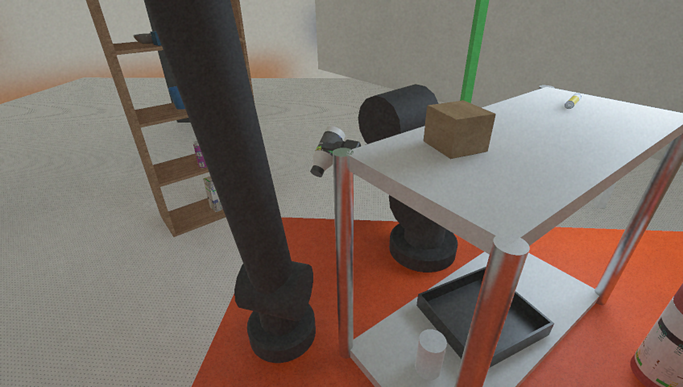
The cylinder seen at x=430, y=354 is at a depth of 0.419m.
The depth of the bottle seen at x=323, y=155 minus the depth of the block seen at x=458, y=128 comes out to 0.475m.
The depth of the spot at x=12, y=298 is 1.434m.
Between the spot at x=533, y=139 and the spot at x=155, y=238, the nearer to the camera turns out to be the spot at x=533, y=139.
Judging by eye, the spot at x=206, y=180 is 1.860m from the camera.
